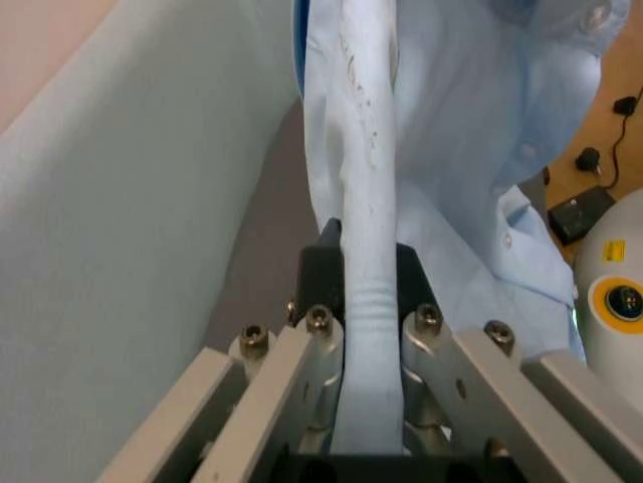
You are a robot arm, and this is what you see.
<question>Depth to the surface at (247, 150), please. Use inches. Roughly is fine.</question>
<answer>It's about 33 in away.</answer>
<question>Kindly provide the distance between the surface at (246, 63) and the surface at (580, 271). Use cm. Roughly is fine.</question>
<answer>It's about 82 cm.</answer>
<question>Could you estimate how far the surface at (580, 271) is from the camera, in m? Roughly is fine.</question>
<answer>0.65 m or so.</answer>
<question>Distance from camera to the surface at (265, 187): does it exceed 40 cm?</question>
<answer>yes</answer>
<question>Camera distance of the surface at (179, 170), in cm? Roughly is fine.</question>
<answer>Estimated at 64 cm.</answer>
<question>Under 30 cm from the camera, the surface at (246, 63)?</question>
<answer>no</answer>
